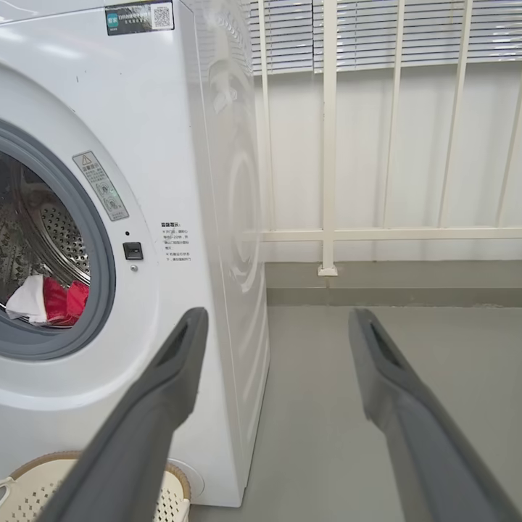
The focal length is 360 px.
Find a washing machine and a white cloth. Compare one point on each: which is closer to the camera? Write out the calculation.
Washing machine: pixel (30, 125), depth ≈ 40.5 cm
White cloth: pixel (27, 299), depth ≈ 59.9 cm
Compare the depths: 40.5 < 59.9
Answer: washing machine
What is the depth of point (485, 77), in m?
1.180
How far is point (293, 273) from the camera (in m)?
1.467
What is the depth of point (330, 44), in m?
1.127
